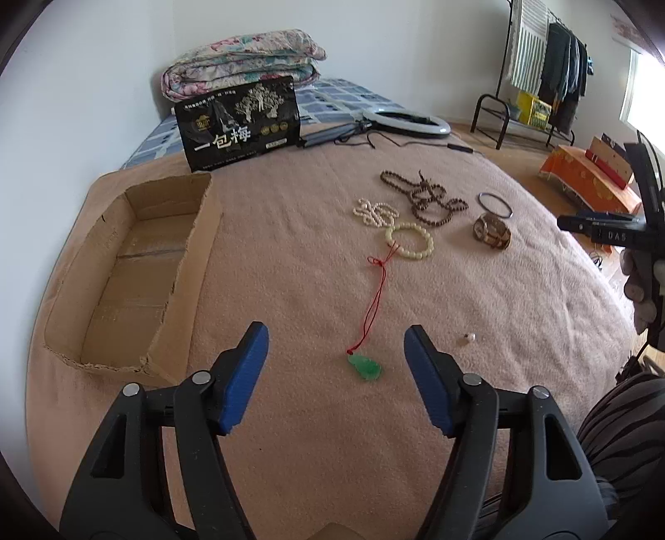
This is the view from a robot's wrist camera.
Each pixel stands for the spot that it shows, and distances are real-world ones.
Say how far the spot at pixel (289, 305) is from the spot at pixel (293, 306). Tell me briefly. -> Just about 4 mm.
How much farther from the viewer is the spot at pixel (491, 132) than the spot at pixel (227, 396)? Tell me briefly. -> 1677 mm behind.
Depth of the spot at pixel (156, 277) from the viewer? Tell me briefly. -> The camera is 249 mm from the spot at pixel (156, 277).
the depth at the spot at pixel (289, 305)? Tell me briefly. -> It's roughly 241 mm from the lens.
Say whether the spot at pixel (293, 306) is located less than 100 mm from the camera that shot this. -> No
